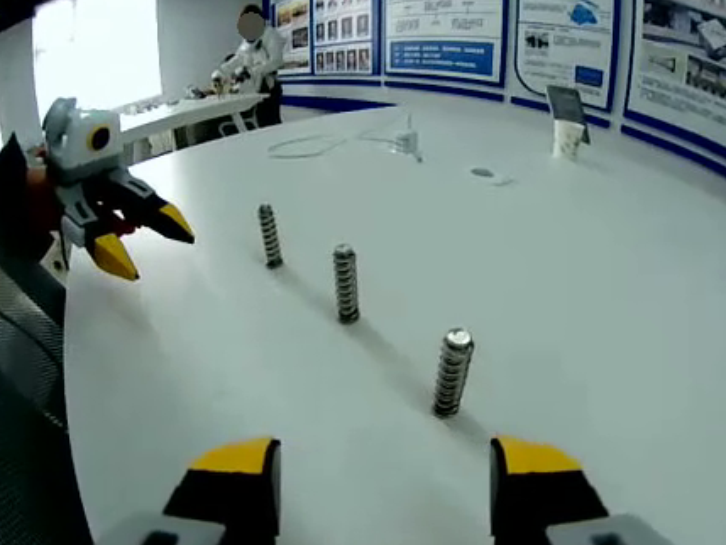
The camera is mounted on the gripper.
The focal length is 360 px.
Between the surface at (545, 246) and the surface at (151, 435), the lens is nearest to the surface at (151, 435).
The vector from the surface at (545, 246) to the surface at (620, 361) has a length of 16.9 cm.
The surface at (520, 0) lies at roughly 158.6 cm from the camera.
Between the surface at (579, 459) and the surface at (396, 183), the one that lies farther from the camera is the surface at (396, 183).
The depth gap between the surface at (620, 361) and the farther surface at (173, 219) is 9.3 cm.
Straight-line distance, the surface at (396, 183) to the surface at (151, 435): 43.6 cm.
